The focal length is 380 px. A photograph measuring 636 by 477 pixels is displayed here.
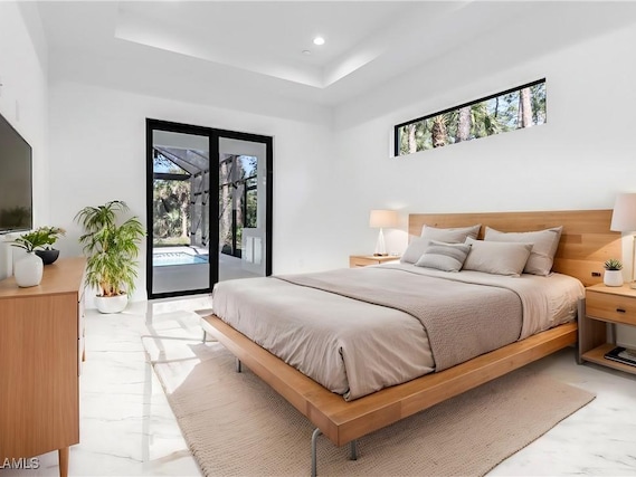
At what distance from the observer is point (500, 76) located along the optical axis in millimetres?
3796

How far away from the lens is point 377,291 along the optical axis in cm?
254

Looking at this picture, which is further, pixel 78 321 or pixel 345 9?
pixel 345 9

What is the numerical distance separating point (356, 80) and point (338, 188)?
1726mm

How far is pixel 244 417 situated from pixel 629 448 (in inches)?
75.1

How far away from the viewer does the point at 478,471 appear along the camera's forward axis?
5.22 feet

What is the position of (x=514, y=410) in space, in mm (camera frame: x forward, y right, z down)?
(2095, 1100, 962)

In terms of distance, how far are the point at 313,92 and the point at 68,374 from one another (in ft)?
15.9

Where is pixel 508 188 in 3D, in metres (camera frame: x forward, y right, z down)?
(3.75, 1.90, -0.50)

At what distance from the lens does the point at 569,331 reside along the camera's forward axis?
2705 millimetres

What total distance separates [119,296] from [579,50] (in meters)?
5.09

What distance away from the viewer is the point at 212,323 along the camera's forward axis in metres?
2.88

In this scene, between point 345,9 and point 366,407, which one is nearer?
point 366,407

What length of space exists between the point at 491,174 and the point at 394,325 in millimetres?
2706

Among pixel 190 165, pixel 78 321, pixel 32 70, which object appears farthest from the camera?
pixel 190 165

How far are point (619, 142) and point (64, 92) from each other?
5448mm

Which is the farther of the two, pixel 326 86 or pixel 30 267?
pixel 326 86

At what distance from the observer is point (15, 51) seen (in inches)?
98.2

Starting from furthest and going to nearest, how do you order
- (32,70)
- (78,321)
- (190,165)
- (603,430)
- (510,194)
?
(190,165) > (510,194) > (32,70) > (603,430) > (78,321)

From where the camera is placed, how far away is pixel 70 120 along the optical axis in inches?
168

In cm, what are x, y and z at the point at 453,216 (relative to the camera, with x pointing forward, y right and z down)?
(420, 152, -25)

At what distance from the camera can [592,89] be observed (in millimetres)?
3122

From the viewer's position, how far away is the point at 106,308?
13.6ft
